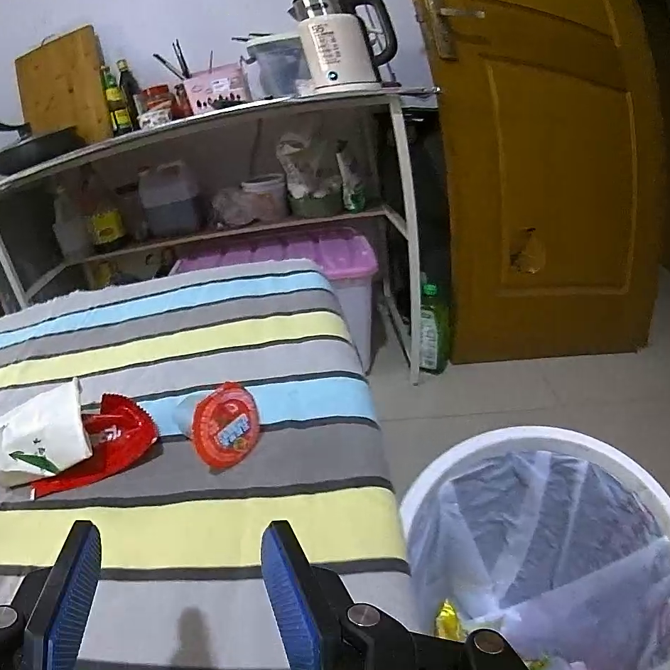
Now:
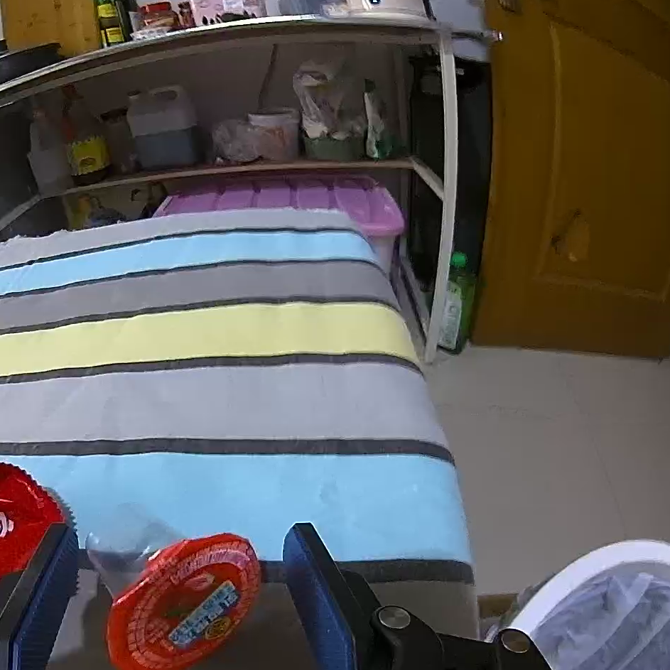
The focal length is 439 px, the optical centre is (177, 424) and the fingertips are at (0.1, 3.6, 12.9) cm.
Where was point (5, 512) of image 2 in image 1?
[116, 425]
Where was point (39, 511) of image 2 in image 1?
[136, 422]
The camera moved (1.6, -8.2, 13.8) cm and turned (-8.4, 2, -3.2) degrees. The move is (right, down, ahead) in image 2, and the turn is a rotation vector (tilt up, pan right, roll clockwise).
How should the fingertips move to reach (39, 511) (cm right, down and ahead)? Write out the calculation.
Same point in image 1: (136, 422)
Lens distortion: small
Without the rotation = (136, 422) rotated by (8.4, -2, 3.2) degrees = (122, 354)
Disparity in y = 354 - 511 = -157 px
Pixels from centre = 354 - 424 = -70 px
Depth = (focal length × move down - pixels from centre × move ahead) / disparity = (439 × (-8.2) - (-70) × 13.8) / (-157) = (-3599.8 - (-966)) / (-157) = -2633.8 / (-157) = 16.8 cm
Right of the camera ≈ -5.6 cm
Down from the camera ≈ 3.5 cm
Offset = (right, down, depth) - fingertips = (-5.6, 3.5, 16.8) - (0.1, 3.6, 12.9) = (-5.7, -0.1, 3.9) cm
Is that point where the fingertips would close? no
